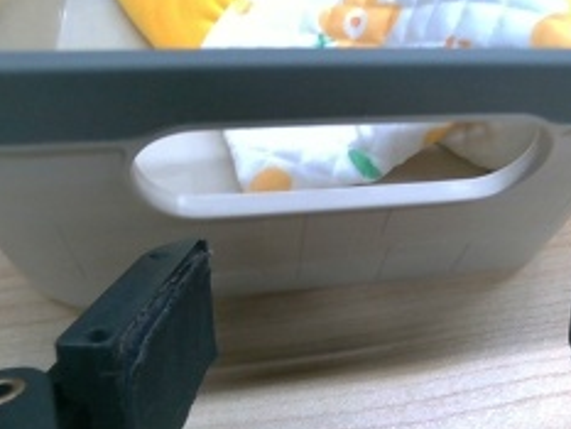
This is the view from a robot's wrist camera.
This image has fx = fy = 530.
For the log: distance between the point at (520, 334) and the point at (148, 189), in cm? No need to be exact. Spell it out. twelve centimetres
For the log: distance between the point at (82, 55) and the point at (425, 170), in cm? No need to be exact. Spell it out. thirteen centimetres
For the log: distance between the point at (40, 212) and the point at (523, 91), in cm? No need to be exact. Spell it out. ten centimetres
